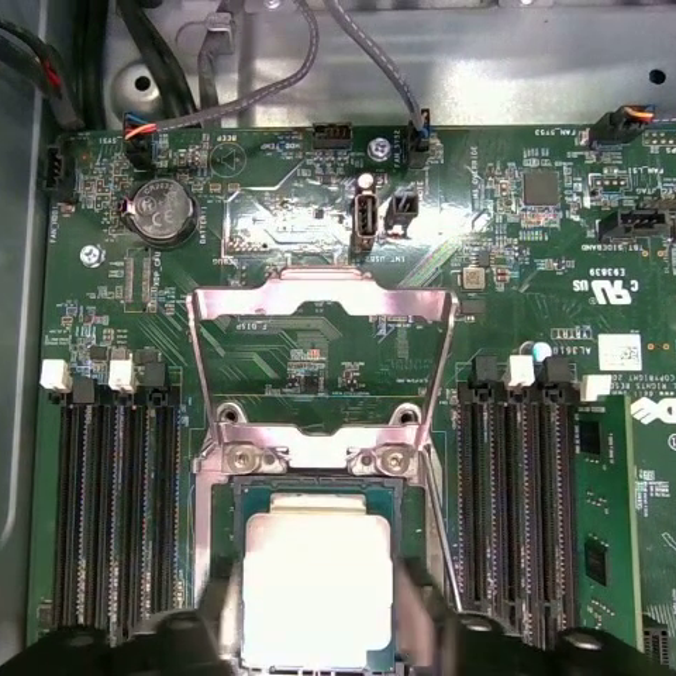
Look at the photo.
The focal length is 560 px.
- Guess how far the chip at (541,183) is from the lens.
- 17.9 centimeters
